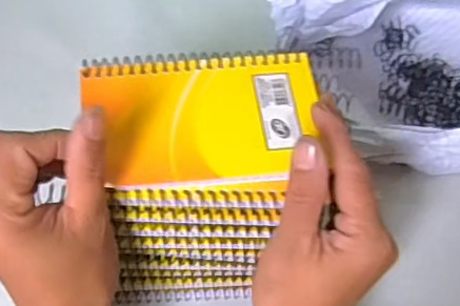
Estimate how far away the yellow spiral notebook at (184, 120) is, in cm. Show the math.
Endpoints: (80, 103), (318, 91)
Actual size ≈ 13.0 cm
Apparent size = √((318 − 80)² + (103 − 91)²) = 238 px
Focal length ≈ 600 px
Distance = focal length × actual size / apparent size = 600 × 13.0 / 238 = 32.8 cm
